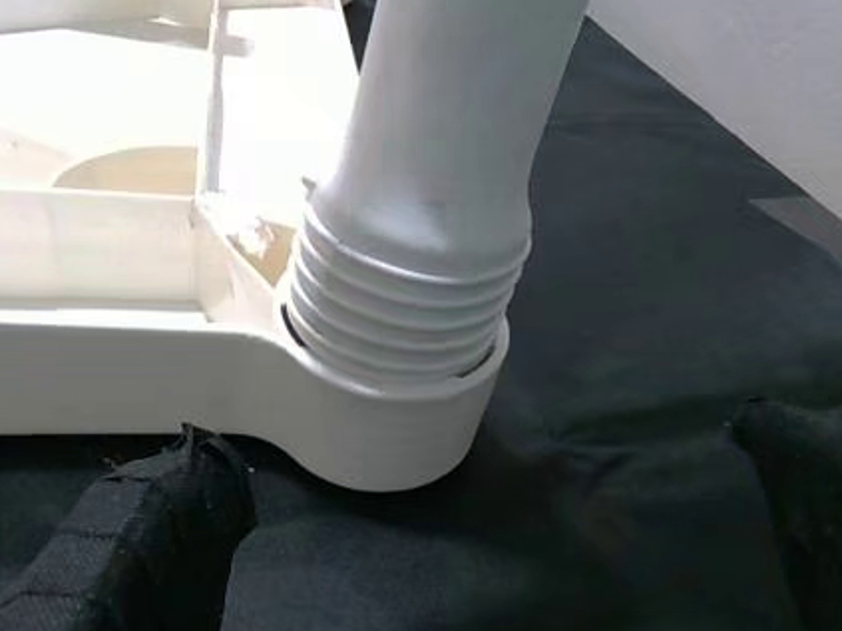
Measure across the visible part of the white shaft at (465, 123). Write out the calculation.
Actual size ≈ 3.7 cm
Edge pixels: (358, 94), (537, 143)
Size in pixels = √((537 - 358)² + (143 - 94)²) = 186 px
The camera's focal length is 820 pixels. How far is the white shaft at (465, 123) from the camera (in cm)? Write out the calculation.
Depth = focal length · actual size / size in pixels = 820 · 3.7 / 186 = 16.3 cm
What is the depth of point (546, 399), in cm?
25.8
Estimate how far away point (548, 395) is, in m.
0.259
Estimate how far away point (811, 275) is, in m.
0.375
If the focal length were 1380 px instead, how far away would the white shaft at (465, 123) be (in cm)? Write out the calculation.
Depth = focal length · actual size / size in pixels = 1380 · 3.7 / 186 = 27.5 cm
